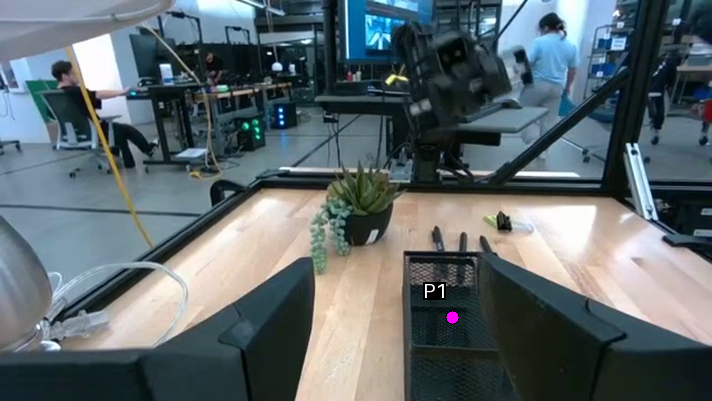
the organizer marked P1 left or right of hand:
right
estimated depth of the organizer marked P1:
37.1 centimetres
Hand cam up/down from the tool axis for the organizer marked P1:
down
